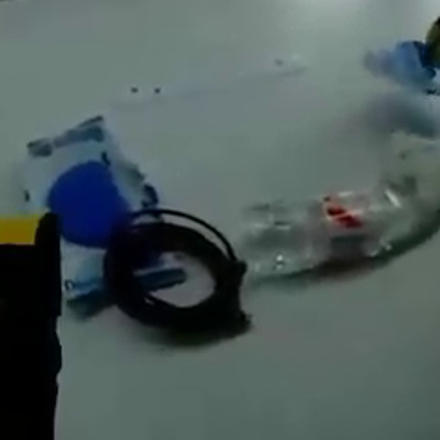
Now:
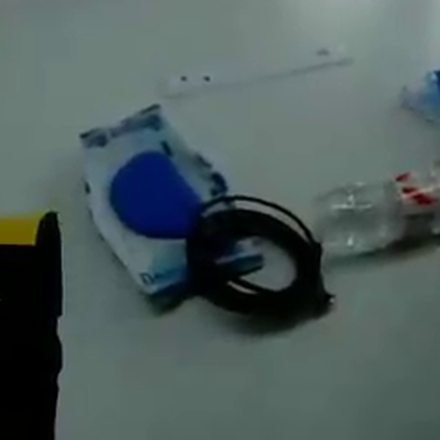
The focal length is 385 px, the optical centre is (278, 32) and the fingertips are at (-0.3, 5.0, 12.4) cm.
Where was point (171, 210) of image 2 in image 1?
[103, 220]
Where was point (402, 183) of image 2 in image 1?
[329, 204]
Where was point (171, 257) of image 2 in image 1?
[94, 266]
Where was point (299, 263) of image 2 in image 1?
[219, 280]
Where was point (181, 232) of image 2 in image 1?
[107, 242]
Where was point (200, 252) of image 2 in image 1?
[118, 264]
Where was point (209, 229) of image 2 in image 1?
[131, 240]
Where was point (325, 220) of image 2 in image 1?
[246, 238]
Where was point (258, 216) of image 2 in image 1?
[182, 230]
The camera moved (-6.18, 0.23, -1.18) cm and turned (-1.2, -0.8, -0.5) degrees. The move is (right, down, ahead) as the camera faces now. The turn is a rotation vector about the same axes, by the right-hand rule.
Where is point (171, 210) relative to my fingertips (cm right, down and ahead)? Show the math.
In image 1: (103, 220)
Lens distortion: too large to triangulate
Estimated depth ≈ 31.9 cm
Right of the camera ≈ -9.9 cm
Down from the camera ≈ 16.5 cm
Offset = (right, down, depth) − fingertips = (-9.9, 16.5, 31.9) − (-0.3, 5.0, 12.4) = (-9.6, 11.5, 19.5) cm
Between the fingers? no
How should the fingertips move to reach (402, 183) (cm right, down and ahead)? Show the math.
In image 1: (329, 204)
Lens distortion: too large to triangulate
Estimated depth ≈ 29.3 cm
Right of the camera ≈ 10.5 cm
Down from the camera ≈ 12.7 cm
Offset = (right, down, depth) − fingertips = (10.5, 12.7, 29.3) − (-0.3, 5.0, 12.4) = (10.8, 7.7, 16.9) cm
Between the fingers? no
